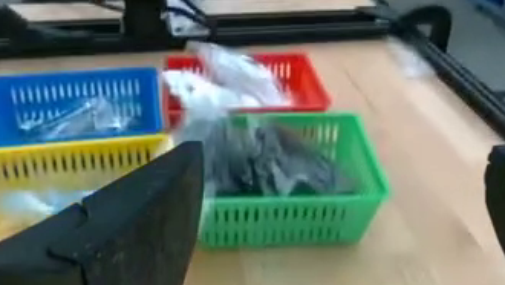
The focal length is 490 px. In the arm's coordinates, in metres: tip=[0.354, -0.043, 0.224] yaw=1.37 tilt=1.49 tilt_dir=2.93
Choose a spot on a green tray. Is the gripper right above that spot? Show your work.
Green tray: at (248, 221)
Going straight down, the gripper lands: below the picture
Offset right in the picture ≈ -0.033 m
Offset up in the picture ≈ 0.182 m
Picture right, in the arm's axes = (cos(yaw), sin(yaw)) = (cos(1.37), sin(1.37)) = (0.199, 0.980)
Picture up, in the arm's axes = (-sin(yaw), cos(yaw)) = (-0.980, 0.199)
Move = offset right × picture right + offset up × picture up = -0.033 × (0.199, 0.980) + 0.182 × (-0.980, 0.199) = (-0.185, 0.004) m
New position = tip + move = (0.354, -0.043) + (-0.185, 0.004) = (0.169, -0.039) m
Distance to move = √((-0.185)² + 0.004²) = 0.185 m
Lined up (within 0.02 m)? 0.185 ≥ 0.02, so no
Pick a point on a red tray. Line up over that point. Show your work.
Red tray: at (288, 65)
Going straight down, the gripper lands: below the picture
Offset right in the picture ≈ -0.007 m
Offset up in the picture ≈ 0.405 m
Picture right, in the arm's axes = (cos(yaw), sin(yaw)) = (cos(1.37), sin(1.37)) = (0.199, 0.980)
Picture up, in the arm's axes = (-sin(yaw), cos(yaw)) = (-0.980, 0.199)
Move = offset right × picture right + offset up × picture up = -0.007 × (0.199, 0.980) + 0.405 × (-0.980, 0.199) = (-0.398, 0.074) m
New position = tip + move = (0.354, -0.043) + (-0.398, 0.074) = (-0.044, 0.031) m
Distance to move = √((-0.398)² + 0.074²) = 0.405 m
Already lined up (within 0.02 m)? 0.405 ≥ 0.02, so no
